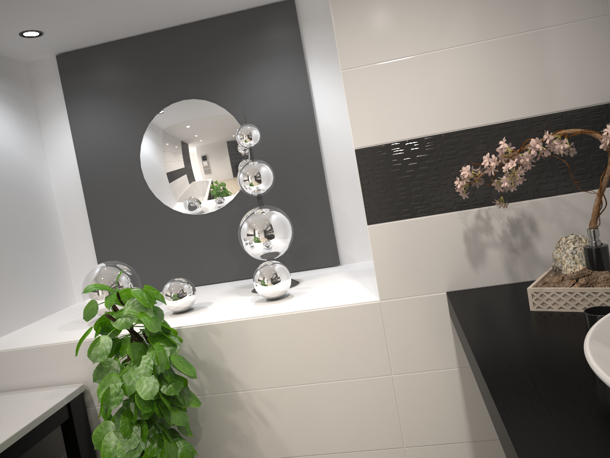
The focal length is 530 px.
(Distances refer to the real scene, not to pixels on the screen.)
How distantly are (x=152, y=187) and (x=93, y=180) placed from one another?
359 millimetres

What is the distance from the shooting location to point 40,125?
300 centimetres

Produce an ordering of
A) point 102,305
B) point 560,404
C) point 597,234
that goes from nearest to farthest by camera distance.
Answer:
point 560,404 < point 597,234 < point 102,305

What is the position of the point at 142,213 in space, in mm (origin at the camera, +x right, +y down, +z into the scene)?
(-898, 12, 2922)

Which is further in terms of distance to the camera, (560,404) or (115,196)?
(115,196)

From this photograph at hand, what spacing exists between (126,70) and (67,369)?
1574 mm

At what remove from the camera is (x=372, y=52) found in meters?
1.85

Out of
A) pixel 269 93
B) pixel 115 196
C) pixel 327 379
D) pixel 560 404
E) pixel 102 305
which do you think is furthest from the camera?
pixel 115 196

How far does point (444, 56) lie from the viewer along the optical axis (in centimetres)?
182

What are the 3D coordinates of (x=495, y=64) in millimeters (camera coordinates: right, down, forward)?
(648, -498, 1793)

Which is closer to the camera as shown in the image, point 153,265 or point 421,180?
point 421,180

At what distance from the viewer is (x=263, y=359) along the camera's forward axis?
202cm

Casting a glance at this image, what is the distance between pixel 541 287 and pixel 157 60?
2218 millimetres

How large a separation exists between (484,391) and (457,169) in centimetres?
88

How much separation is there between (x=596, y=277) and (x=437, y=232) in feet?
1.80

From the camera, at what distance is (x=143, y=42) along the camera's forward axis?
283cm

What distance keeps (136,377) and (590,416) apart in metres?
1.35

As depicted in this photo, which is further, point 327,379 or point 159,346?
point 327,379

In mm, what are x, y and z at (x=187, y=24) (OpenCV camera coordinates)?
(-617, -985, 2785)

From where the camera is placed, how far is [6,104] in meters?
2.76

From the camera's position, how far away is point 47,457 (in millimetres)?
2207

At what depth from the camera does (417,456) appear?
6.42ft

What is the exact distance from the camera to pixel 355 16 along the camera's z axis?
185 cm
